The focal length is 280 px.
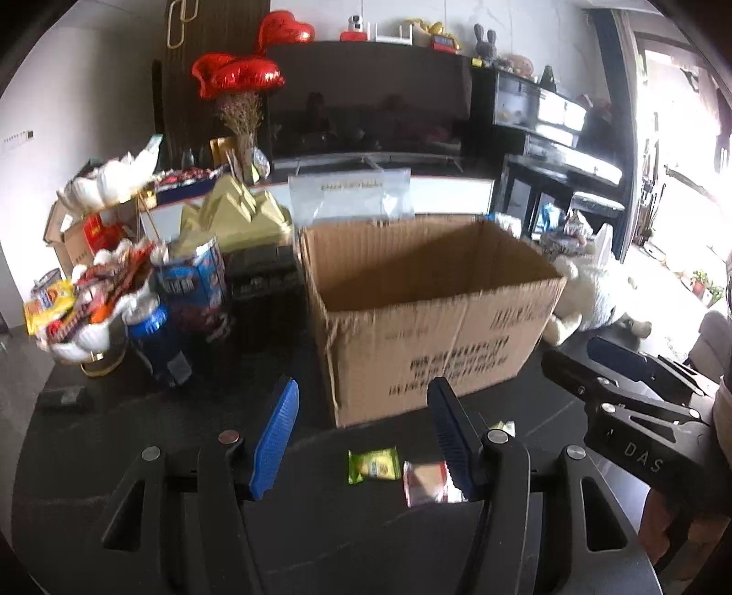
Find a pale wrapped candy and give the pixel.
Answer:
(503, 428)

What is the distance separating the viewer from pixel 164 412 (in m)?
0.265

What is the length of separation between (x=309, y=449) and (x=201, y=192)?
1.339 meters

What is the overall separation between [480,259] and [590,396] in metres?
0.276

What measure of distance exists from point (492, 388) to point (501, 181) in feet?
4.923

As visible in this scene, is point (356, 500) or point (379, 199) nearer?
point (356, 500)

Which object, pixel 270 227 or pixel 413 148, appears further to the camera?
pixel 413 148

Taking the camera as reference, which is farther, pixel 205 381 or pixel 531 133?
pixel 531 133

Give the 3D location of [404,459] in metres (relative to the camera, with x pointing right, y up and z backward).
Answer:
(0.040, -0.143, -0.242)

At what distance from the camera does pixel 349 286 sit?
335 mm

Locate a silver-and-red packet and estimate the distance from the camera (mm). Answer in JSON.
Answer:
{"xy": [428, 483], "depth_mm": 213}

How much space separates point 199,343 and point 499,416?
1.289 feet

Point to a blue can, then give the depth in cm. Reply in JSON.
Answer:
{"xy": [158, 339], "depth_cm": 24.8}

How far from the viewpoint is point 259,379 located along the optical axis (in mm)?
315

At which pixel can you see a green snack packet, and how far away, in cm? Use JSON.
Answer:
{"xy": [372, 465], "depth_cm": 22.6}

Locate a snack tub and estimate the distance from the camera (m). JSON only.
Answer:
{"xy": [195, 279], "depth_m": 0.291}

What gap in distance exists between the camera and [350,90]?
1167mm

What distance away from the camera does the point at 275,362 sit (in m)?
0.338

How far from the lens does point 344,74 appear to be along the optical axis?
1096 mm

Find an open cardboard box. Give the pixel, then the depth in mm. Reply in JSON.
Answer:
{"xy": [426, 316], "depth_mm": 187}

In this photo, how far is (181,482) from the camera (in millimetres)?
59

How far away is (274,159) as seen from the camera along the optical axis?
53.25 inches

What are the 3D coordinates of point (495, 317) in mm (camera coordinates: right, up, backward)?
(108, -5, -211)
